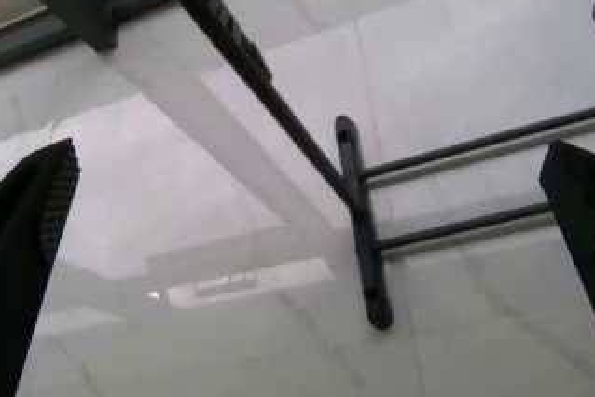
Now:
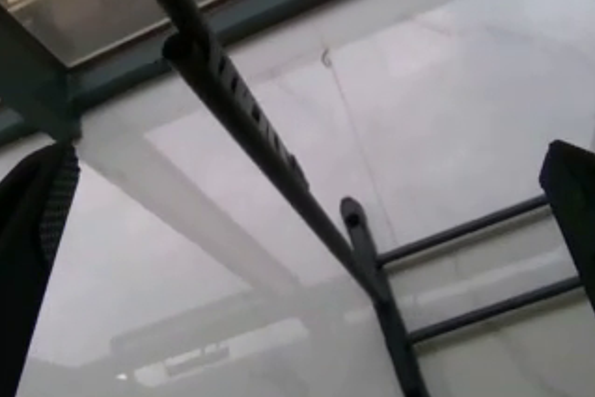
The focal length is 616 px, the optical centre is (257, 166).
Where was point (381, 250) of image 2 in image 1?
[367, 165]
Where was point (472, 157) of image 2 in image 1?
[467, 88]
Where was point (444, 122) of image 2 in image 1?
[446, 53]
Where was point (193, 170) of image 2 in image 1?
[211, 82]
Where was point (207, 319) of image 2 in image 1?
[205, 214]
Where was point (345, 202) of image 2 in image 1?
[340, 119]
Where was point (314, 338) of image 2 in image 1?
[296, 238]
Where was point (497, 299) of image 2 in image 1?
[467, 219]
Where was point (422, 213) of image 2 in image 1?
[411, 136]
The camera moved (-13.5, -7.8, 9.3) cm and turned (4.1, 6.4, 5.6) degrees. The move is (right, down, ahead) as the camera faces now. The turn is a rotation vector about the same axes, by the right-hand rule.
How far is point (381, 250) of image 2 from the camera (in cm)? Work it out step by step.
In image 1: (367, 165)
Lens distortion: small
Without the rotation = (367, 165) rotated by (-4.1, -6.4, -5.6) degrees = (299, 202)
Parallax in x = 299 - 381 = -82 px
Pixels from centre = 299 - 257 = 42 px
Depth = (focal length * move right - pixels from centre * move ahead) / parallax = (616 * (-13.5) - 42 * 9.3) / (-82) = (-8316 - 390.6) / (-82) = -8706.6 / (-82) = 106.2 cm
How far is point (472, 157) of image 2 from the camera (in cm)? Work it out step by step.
In image 1: (467, 88)
Lens distortion: small
Without the rotation = (467, 88) rotated by (-4.1, -6.4, -5.6) degrees = (385, 118)
Parallax in x = 385 - 472 = -87 px
Pixels from centre = 385 - 257 = 128 px
Depth = (focal length * move right - pixels from centre * move ahead) / parallax = (616 * (-13.5) - 128 * 9.3) / (-87) = (-8316 - 1190.4) / (-87) = -9506.4 / (-87) = 109.3 cm
